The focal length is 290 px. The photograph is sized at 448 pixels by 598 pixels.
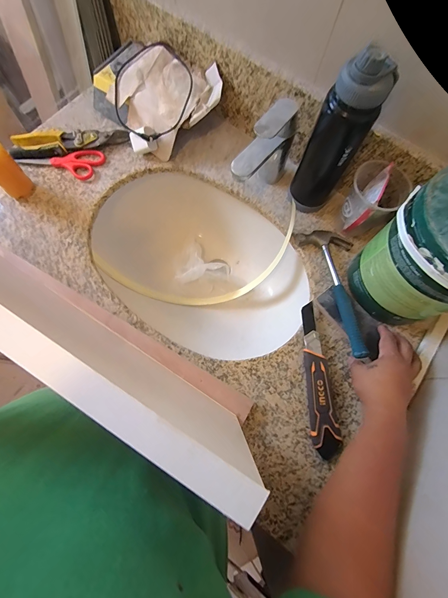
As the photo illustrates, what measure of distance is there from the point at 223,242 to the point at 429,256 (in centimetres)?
47.9

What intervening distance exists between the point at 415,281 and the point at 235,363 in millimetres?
295

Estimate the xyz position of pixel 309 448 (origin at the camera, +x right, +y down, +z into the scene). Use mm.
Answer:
(137, 239, 464)

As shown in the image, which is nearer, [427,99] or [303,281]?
[427,99]

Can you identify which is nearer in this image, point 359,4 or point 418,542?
point 418,542

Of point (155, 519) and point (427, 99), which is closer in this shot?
point (155, 519)

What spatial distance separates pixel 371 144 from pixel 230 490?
0.55 m

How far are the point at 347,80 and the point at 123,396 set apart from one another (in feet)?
1.48

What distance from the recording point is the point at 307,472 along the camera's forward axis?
454mm

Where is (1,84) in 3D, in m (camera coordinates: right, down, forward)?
(-0.801, -0.771, 1.046)

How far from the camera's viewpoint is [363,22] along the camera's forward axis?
0.39m

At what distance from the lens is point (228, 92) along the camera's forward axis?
23.21 inches

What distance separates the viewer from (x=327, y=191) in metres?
0.54

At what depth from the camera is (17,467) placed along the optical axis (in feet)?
0.66

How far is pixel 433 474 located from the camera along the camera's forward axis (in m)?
0.35

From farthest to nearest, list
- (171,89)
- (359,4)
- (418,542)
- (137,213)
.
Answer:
1. (137,213)
2. (171,89)
3. (359,4)
4. (418,542)

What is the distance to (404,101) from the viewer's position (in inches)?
17.17

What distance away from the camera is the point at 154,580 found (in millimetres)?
163

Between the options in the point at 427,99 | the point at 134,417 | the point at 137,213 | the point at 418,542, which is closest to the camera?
the point at 134,417

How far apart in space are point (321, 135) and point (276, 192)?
16.0 cm

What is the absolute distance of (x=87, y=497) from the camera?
196 mm

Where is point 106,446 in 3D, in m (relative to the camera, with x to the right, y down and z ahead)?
(-0.099, 0.124, 0.245)

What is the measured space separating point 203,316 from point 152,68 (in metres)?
0.52
